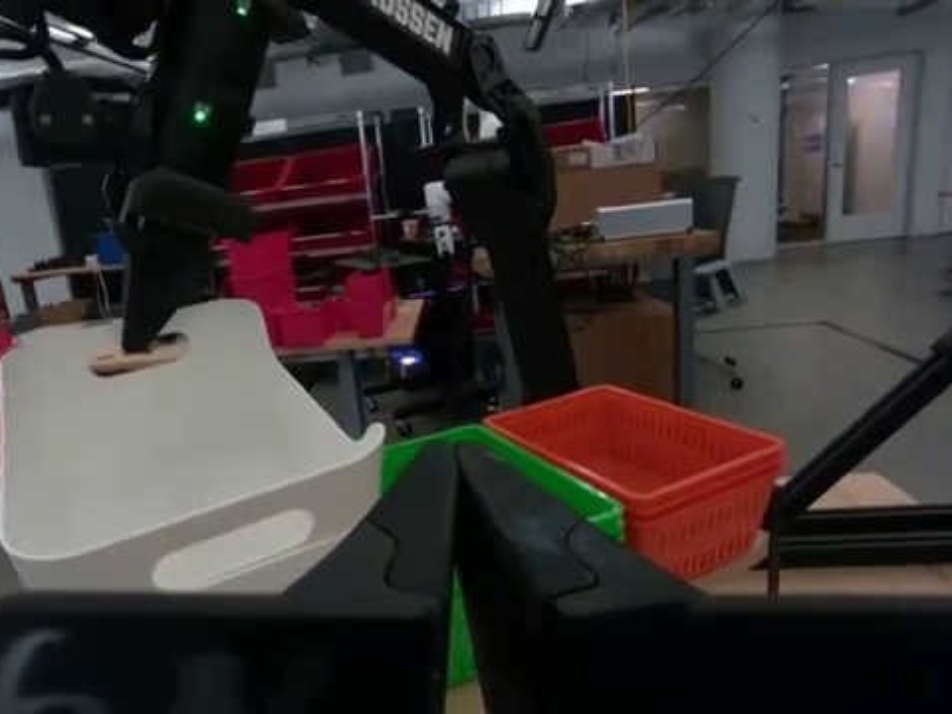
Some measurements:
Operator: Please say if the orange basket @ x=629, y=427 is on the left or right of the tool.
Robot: That's right.
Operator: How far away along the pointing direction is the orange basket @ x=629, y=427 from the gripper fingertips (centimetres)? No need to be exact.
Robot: About 33 centimetres.
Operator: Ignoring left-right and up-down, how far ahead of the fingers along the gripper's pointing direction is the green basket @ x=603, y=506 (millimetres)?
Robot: 177 millimetres more.
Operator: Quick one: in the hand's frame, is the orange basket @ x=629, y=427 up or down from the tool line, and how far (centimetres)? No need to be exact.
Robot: It's 15 centimetres down.
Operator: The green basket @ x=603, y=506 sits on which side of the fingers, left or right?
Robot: The answer is right.
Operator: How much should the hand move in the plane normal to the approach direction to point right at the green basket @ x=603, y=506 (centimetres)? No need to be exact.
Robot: Move the gripper 9 centimetres right and 12 centimetres down.
